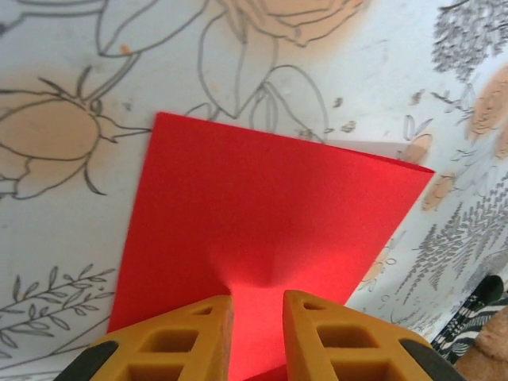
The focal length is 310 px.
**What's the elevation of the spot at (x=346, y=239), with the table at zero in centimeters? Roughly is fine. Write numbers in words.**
Zero centimetres

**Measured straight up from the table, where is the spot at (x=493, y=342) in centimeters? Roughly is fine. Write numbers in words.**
Three centimetres

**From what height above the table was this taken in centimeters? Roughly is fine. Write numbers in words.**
Five centimetres

